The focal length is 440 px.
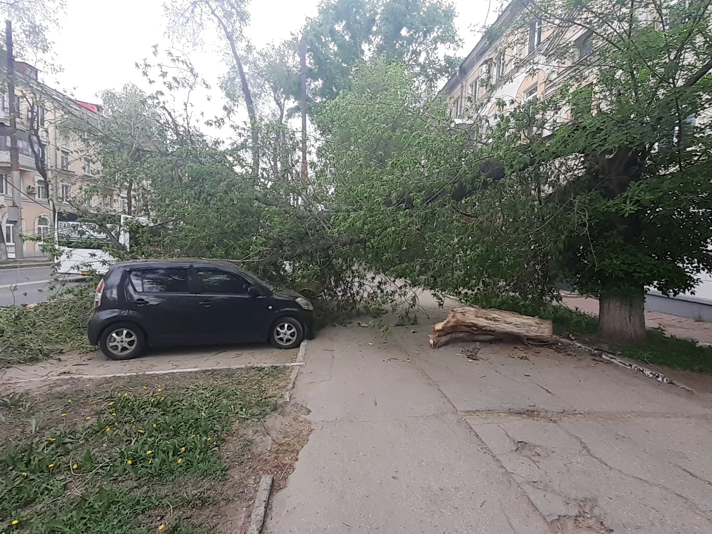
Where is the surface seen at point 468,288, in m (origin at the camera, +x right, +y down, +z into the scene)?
(1.82, 0.35, 7.18)

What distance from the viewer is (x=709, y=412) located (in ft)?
15.2

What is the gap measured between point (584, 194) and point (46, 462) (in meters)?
6.82

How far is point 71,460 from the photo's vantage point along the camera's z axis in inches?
129

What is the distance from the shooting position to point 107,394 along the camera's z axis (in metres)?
4.69

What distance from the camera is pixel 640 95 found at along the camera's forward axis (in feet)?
17.7

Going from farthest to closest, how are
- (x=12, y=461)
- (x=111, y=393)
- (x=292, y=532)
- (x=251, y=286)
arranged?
(x=251, y=286) → (x=111, y=393) → (x=12, y=461) → (x=292, y=532)

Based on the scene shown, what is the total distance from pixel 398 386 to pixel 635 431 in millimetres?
2363

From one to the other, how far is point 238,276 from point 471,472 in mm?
4825

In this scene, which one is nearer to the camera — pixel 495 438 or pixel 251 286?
pixel 495 438

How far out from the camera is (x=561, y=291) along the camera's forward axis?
33.3 feet

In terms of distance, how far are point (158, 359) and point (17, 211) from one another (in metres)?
28.3

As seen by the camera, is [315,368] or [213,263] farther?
[213,263]

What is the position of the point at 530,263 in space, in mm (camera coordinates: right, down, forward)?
(2793, -48, 7137)

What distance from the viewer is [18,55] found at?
51.0 feet

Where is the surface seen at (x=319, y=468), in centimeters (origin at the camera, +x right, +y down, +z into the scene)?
(-28, 154, 337)

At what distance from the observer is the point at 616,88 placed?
5773 millimetres

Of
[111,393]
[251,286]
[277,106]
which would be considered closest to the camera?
[111,393]

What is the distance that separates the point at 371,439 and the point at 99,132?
942cm

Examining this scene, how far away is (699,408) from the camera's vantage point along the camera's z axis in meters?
4.71

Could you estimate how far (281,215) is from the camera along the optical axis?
7983 mm

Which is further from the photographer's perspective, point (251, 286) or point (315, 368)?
point (251, 286)

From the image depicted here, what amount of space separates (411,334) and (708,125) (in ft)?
17.6
